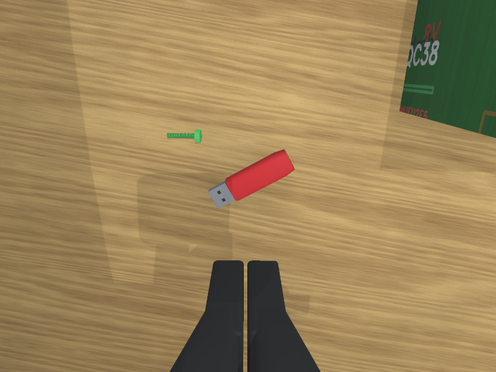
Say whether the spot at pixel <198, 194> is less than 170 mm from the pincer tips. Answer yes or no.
Yes
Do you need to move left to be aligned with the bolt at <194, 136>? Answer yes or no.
Yes
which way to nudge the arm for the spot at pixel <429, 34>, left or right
Right, judging by the image.
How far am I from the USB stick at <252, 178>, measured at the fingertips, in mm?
Around 103 mm to the USB stick at <252, 178>.
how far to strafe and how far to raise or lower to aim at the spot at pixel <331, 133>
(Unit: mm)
48 mm right and 19 mm up, then it's aligned.
